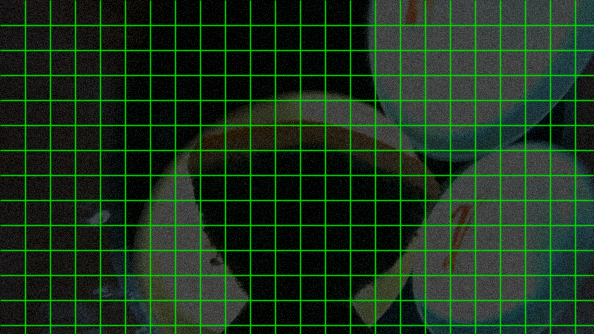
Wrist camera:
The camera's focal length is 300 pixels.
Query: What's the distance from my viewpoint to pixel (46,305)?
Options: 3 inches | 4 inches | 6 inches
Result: 6 inches
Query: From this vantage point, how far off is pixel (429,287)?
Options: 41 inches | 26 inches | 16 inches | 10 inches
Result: 10 inches
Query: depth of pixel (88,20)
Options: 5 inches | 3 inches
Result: 5 inches
